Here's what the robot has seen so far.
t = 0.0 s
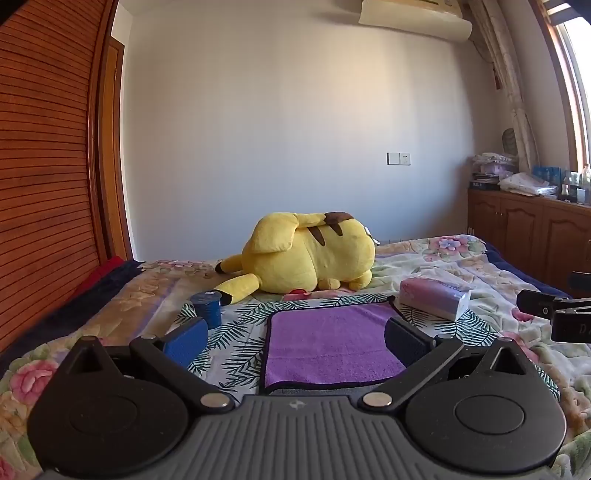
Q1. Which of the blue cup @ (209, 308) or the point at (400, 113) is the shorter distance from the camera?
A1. Looks like the blue cup @ (209, 308).

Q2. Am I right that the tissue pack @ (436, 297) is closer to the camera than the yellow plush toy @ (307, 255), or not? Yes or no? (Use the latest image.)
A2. yes

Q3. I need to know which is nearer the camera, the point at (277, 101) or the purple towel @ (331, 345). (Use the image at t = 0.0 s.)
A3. Looks like the purple towel @ (331, 345).

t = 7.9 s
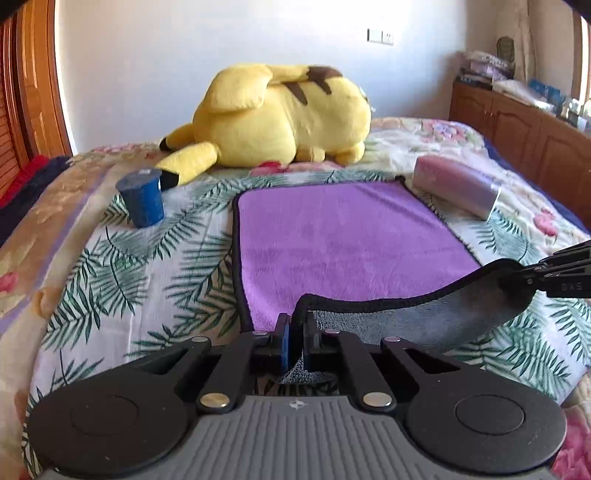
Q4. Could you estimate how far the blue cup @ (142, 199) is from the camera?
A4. 30.1 cm from the camera.

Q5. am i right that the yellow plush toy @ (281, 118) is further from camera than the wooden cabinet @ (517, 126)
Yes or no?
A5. no

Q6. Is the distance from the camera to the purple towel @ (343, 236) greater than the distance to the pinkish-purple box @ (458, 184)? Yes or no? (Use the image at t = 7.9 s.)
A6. no

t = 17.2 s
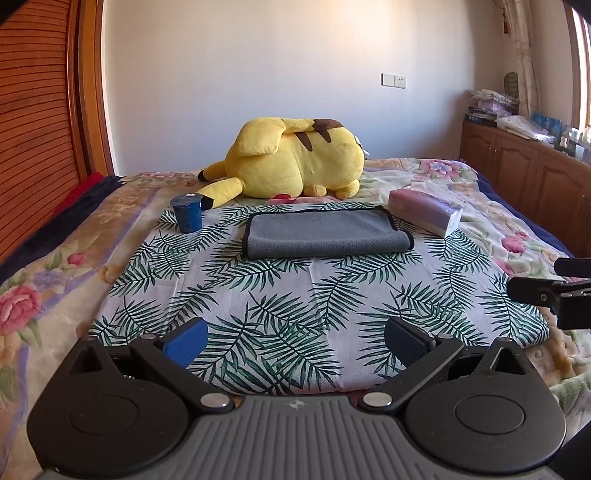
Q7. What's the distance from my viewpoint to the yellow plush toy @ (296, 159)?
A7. Roughly 67.8 cm from the viewpoint.

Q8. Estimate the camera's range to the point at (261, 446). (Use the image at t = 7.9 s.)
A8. It's 4.5 cm away.

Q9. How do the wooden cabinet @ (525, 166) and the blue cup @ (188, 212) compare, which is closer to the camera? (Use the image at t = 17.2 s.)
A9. The blue cup is in front.

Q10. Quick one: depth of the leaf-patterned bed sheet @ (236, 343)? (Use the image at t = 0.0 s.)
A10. The leaf-patterned bed sheet @ (236, 343) sits about 48.1 cm away.

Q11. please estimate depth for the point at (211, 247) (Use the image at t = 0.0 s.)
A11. Somewhere near 175.8 cm.

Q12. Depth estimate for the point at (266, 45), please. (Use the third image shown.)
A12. Approximately 125.0 cm.

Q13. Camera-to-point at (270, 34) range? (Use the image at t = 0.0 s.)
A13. It's about 138.0 cm away.

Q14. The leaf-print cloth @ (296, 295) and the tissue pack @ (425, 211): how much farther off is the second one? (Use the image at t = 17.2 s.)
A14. 15.4 cm, approximately.

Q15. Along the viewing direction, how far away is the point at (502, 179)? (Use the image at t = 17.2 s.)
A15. Maybe 124.7 cm.

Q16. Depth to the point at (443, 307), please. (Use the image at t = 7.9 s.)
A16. Somewhere near 19.4 cm.

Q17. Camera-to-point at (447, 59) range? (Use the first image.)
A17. 142.6 cm, roughly.

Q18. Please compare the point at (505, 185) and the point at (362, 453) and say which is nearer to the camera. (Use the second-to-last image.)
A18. That would be the point at (362, 453).

